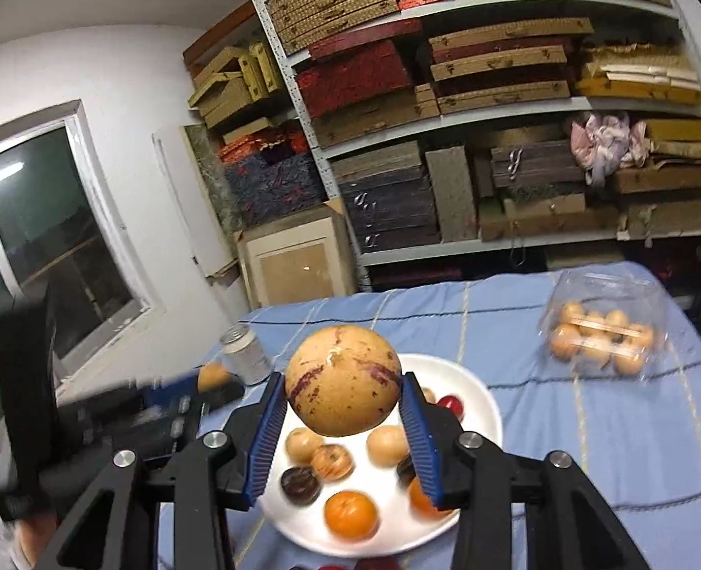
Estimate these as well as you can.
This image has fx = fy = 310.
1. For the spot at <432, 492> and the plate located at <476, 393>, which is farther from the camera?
That's the plate located at <476, 393>.
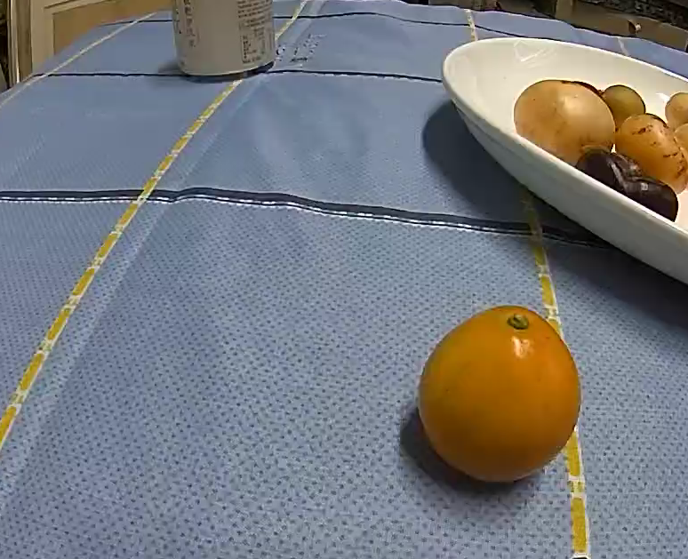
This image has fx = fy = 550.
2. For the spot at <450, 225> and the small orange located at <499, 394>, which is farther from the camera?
That's the spot at <450, 225>.
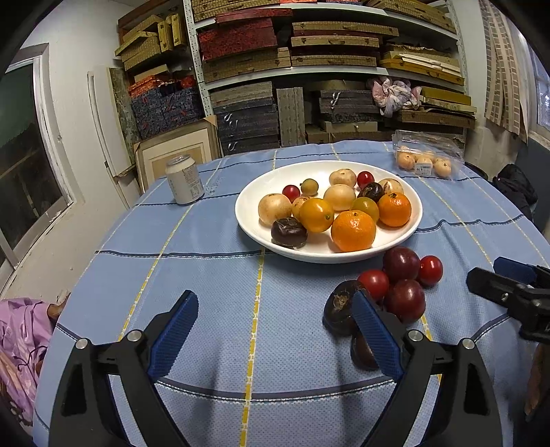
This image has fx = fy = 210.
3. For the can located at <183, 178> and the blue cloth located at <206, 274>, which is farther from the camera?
That's the can.
